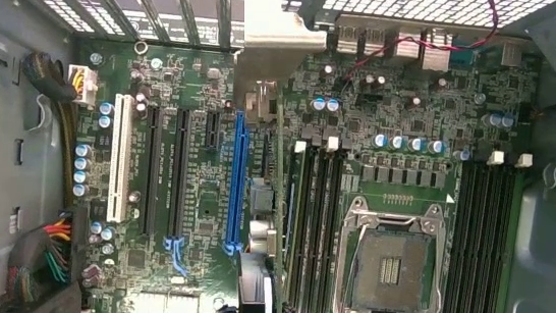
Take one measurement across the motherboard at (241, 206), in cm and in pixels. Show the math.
Real size ≈ 31.4 cm
Edge pixels: (79, 198), (515, 220)
Size in pixels = √((515 - 79)² + (220 - 198)²) = 437 px
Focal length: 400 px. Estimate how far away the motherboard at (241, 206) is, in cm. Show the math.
Distance = focal length × real size / size in pixels = 400 × 31.4 / 437 = 28.7 cm
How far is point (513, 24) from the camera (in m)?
0.235
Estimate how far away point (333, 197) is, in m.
0.283
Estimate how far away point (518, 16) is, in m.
0.223
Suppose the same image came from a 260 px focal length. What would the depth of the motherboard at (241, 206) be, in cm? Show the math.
Distance = focal length × real size / size in pixels = 260 × 31.4 / 437 = 18.7 cm
